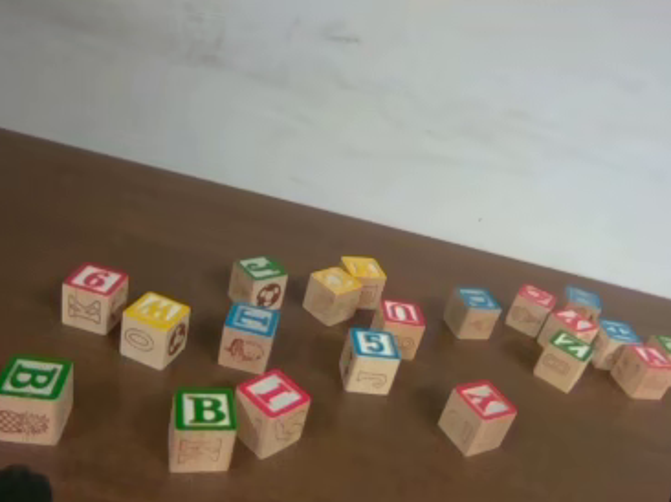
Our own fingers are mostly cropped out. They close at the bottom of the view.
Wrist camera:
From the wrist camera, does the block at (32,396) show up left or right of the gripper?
left

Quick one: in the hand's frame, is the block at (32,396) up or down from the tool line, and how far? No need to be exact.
Go 10cm down.

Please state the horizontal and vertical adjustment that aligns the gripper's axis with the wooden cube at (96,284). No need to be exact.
Shift 15cm left and 9cm down.

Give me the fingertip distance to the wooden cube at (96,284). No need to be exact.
Around 31cm, I'd say.

